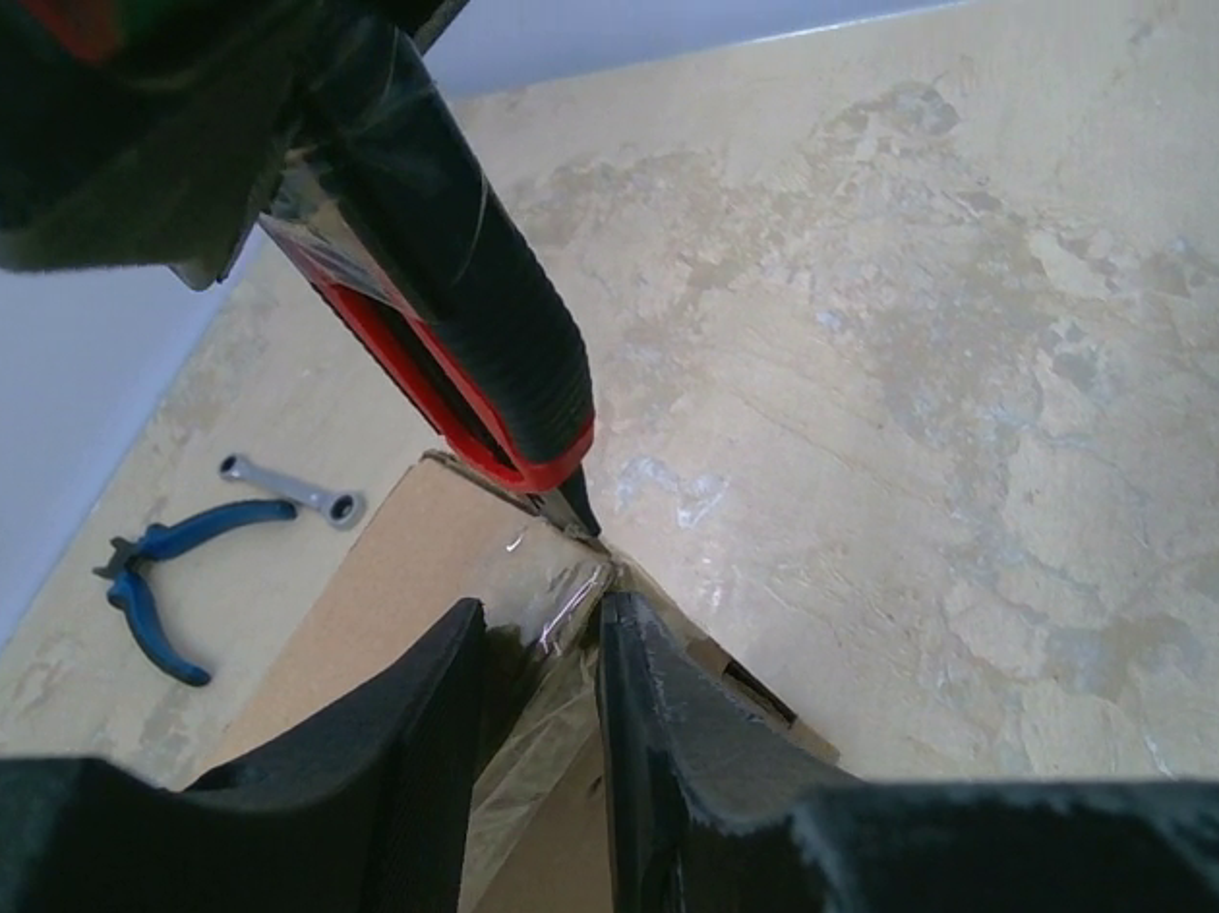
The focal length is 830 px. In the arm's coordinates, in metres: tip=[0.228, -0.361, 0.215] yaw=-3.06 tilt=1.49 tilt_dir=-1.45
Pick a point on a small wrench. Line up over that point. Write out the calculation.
Small wrench: pixel (337, 503)
Going straight down, the gripper lands at: (554, 608)
Gap right in the image ≈ -0.239 m
Gap up in the image ≈ 0.203 m
Image right, in the arm's axes = (cos(yaw), sin(yaw)) = (cos(-3.06), sin(-3.06)) = (-0.997, -0.082)
Image up, in the arm's axes = (-sin(yaw), cos(yaw)) = (0.082, -0.997)
Move = gap right * image right + gap up * image up = -0.239 * (-0.997, -0.082) + 0.203 * (0.082, -0.997) = (0.255, -0.183) m
Goal = tip + move = (0.228, -0.361) + (0.255, -0.183) = (0.483, -0.544) m
Distance to move = sqrt(0.255^2 + (-0.183)^2) = 0.314 m
Lined up already (within 0.02 m)? 0.314 >= 0.02, so no
